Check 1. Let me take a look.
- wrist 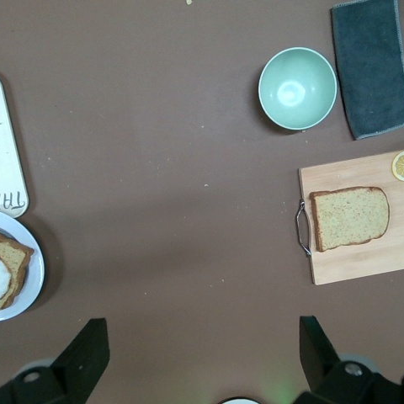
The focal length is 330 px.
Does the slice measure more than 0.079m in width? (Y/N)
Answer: Y
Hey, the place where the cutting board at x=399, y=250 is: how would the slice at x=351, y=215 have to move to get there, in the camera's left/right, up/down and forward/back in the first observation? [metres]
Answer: 0.104 to the right / 0.072 down / 0.017 forward
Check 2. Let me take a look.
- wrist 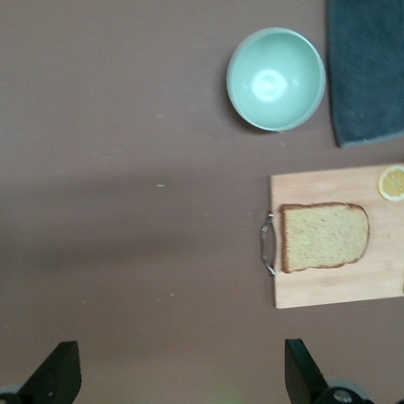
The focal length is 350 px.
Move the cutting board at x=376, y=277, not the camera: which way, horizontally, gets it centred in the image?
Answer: left
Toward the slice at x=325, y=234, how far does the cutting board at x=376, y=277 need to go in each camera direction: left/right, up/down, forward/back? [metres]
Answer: 0.098 to the left / 0.076 up / 0.023 back
